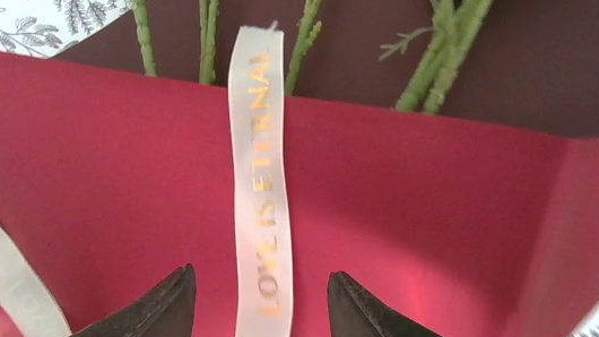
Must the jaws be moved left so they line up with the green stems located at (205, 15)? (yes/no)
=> Yes.
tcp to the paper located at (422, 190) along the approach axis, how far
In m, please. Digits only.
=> 0.032
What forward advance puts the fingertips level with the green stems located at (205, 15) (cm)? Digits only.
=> 14.3
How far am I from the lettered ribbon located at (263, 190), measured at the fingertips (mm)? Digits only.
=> 47
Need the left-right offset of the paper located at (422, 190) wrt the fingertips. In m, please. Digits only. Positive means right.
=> 0.059
